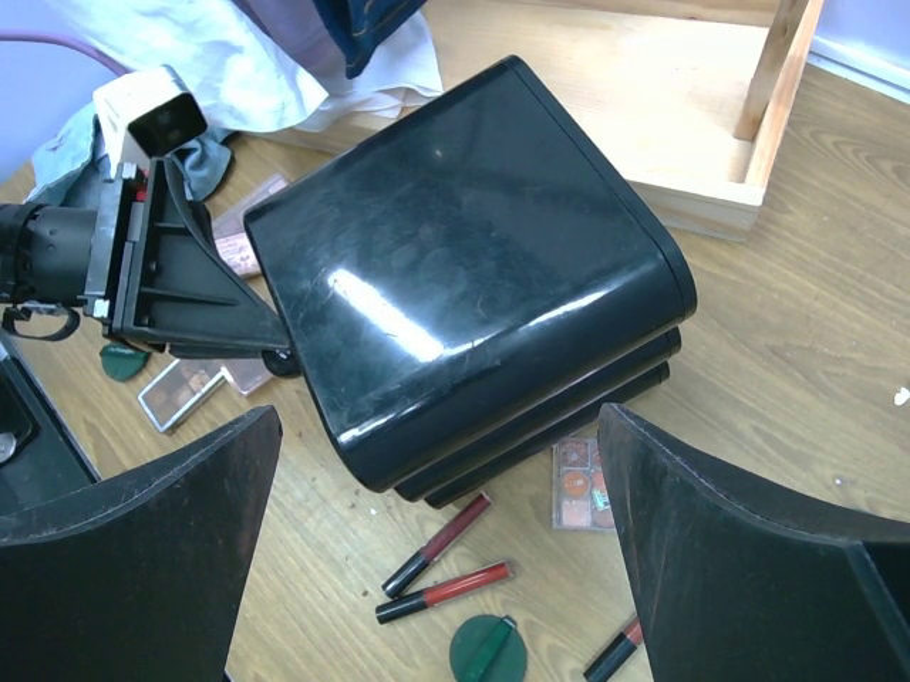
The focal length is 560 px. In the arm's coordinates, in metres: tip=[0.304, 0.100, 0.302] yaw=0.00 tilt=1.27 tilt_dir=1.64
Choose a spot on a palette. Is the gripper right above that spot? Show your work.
Palette: pixel (579, 486)
Where the gripper would land: (535, 515)
Error right in the picture: about 0.034 m
Error up in the picture: about 0.019 m
Picture right, in the arm's axes = (cos(yaw), sin(yaw)) = (cos(0.00), sin(0.00)) = (1.000, 0.000)
Picture up, in the arm's axes = (-sin(yaw), cos(yaw)) = (0.000, 1.000)
Move = error right * picture right + error up * picture up = 0.034 * (1.000, 0.000) + 0.019 * (0.000, 1.000) = (0.034, 0.019) m
New position = tip + move = (0.304, 0.100) + (0.034, 0.019) = (0.338, 0.119) m
Distance to move = sqrt(0.034^2 + 0.019^2) = 0.039 m
Lined up (within 0.02 m)? 0.039 >= 0.02, so no
